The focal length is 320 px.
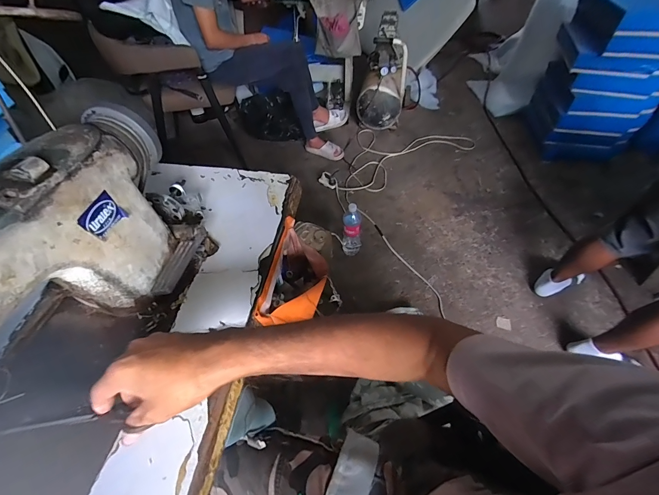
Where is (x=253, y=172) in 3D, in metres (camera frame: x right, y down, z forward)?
(-0.152, -0.150, 0.640)

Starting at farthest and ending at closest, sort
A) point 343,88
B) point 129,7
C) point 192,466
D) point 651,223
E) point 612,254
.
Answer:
point 343,88
point 129,7
point 612,254
point 651,223
point 192,466

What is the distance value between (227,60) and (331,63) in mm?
828

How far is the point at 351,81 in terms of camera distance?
217.1cm

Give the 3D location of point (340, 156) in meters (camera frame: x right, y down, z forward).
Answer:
(0.068, -0.554, 1.927)

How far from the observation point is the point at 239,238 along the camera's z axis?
52.7 cm

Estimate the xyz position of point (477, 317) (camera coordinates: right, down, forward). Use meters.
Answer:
(0.580, 0.276, 1.234)

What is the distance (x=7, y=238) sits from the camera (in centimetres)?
26.9

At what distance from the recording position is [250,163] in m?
1.878

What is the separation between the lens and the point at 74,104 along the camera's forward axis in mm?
2085

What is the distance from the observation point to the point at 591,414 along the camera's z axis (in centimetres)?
20.4

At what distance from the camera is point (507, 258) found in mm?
1428

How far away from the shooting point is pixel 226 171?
644 millimetres

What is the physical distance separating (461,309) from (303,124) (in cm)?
130.4

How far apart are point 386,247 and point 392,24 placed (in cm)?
132.1

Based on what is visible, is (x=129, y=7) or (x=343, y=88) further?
(x=343, y=88)

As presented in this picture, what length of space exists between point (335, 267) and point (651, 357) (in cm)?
118.0

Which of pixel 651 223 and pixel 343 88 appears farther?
pixel 343 88

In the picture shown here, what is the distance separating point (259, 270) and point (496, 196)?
1.563 meters

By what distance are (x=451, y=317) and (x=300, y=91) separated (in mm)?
1370

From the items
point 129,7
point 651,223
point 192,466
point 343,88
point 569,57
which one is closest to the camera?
point 192,466

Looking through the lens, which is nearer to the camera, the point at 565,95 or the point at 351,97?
the point at 565,95

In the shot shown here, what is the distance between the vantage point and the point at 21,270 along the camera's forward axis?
0.280 m
